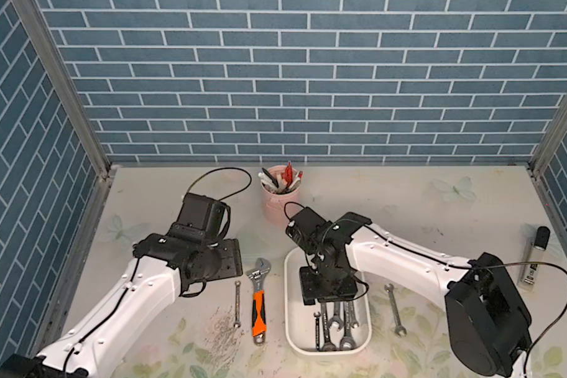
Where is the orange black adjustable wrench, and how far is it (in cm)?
(262, 267), 101.7 cm
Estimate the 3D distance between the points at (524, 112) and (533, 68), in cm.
13.2
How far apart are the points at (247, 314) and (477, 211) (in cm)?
62.6
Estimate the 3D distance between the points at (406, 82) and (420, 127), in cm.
14.7
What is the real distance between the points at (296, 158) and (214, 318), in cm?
50.2
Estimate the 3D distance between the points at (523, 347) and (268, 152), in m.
0.827
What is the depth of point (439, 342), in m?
0.922
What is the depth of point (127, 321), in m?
0.500
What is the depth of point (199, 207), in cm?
66.6
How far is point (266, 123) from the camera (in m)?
1.159
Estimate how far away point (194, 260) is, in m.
0.615
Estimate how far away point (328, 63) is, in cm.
102.9
